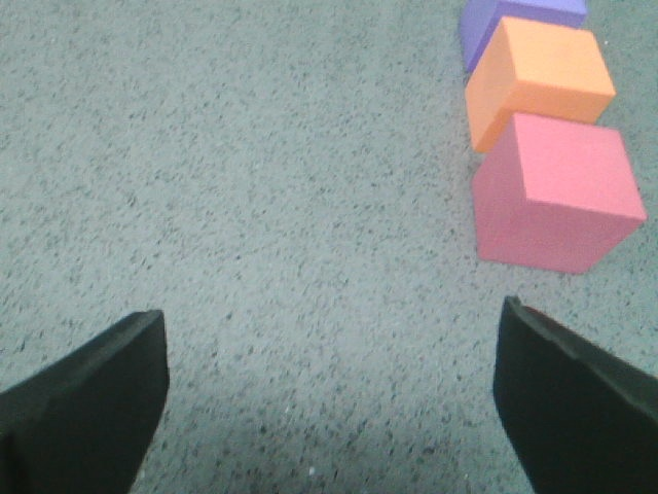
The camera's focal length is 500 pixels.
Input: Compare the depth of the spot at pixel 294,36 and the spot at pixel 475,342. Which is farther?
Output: The spot at pixel 294,36
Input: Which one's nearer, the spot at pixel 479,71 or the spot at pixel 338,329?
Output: The spot at pixel 338,329
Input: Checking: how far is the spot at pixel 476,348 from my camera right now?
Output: 25.0 cm
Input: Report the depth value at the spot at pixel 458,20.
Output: 40.7 cm
